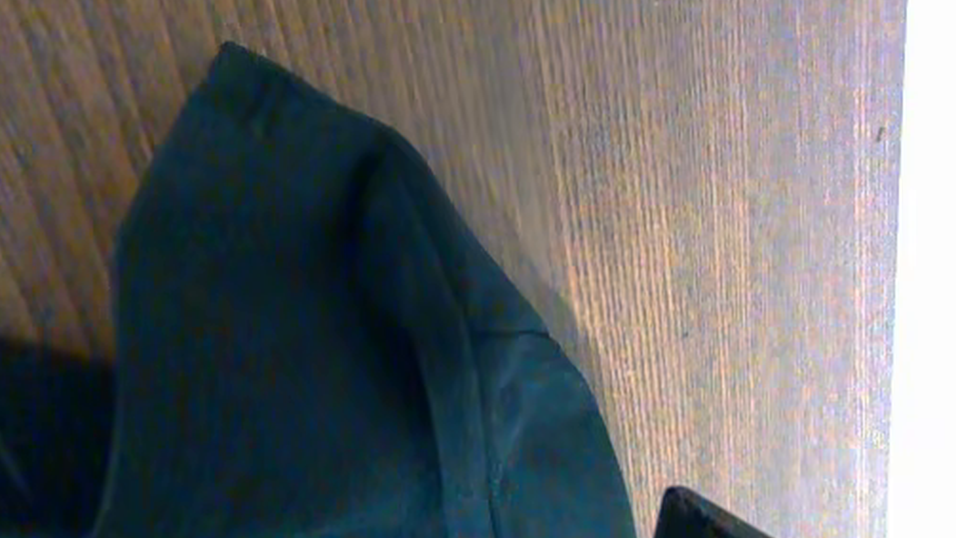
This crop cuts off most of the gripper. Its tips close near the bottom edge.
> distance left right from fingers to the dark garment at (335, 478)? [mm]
11 mm to the left.
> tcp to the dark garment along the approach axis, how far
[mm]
17 mm.
